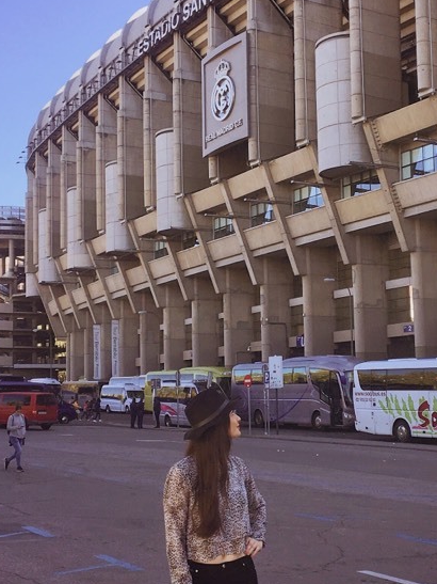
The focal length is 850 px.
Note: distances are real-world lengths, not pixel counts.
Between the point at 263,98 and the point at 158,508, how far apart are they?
41370mm

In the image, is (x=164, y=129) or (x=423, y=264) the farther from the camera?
(x=164, y=129)

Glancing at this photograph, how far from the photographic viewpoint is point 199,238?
6083 cm

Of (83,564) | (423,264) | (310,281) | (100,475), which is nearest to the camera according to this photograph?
(83,564)

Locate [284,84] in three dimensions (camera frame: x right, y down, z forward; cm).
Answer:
(408, -1287, 5277)

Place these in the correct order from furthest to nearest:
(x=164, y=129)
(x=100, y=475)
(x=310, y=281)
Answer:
(x=164, y=129)
(x=310, y=281)
(x=100, y=475)

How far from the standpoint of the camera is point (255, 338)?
60.8 m

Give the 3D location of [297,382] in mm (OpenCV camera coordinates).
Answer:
(3950, 4500, 42232)

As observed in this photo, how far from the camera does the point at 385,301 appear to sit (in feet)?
160

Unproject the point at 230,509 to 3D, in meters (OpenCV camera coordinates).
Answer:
(0.06, 1.00, 3.94)

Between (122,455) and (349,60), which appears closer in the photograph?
(122,455)

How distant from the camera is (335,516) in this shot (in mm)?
12408

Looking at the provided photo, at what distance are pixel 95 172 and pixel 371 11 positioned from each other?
136 feet

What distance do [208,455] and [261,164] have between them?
1905 inches

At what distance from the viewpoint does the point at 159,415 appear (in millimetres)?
49213

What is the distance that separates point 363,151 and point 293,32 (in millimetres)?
12366

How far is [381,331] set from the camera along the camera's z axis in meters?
47.6

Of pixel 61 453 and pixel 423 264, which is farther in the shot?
pixel 423 264

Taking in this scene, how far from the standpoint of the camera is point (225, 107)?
176ft

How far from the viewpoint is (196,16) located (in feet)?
192

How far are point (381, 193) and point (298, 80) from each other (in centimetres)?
829

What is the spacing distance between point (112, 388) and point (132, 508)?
54.8 m

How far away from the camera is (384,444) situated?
31057mm
